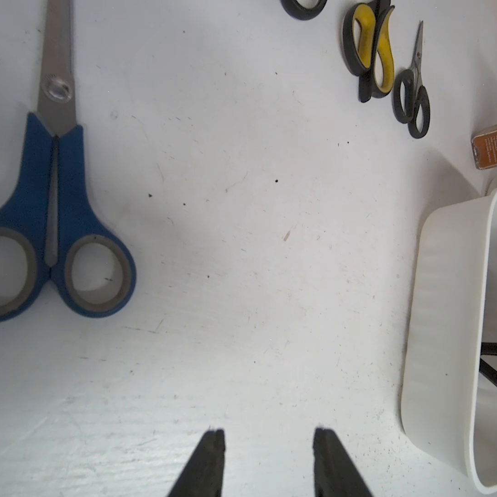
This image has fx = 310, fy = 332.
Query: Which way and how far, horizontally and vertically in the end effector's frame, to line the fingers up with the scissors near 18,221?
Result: 9.9 centimetres left / 4.9 centimetres up
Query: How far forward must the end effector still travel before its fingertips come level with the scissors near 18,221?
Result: ~5.3 centimetres
